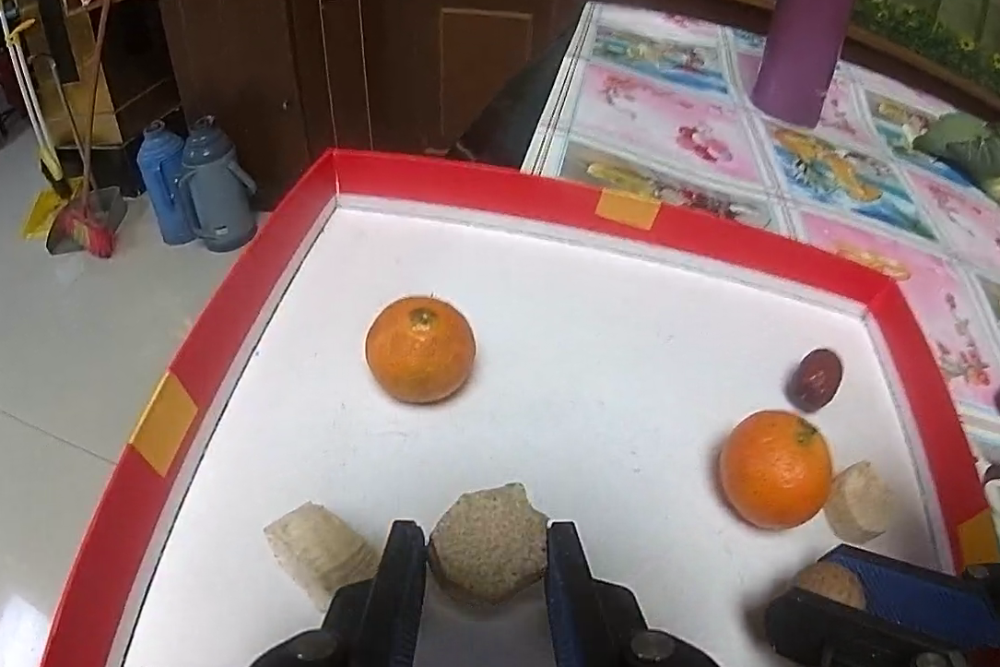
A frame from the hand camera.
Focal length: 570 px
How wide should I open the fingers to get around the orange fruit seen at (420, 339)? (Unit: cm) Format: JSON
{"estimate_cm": 3.2}
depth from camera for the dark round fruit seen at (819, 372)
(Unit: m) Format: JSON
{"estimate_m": 0.181}
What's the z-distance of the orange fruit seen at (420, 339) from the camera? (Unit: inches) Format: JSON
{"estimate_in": 6.2}
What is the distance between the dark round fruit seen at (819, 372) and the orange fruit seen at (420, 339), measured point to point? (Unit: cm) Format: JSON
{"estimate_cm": 14.2}
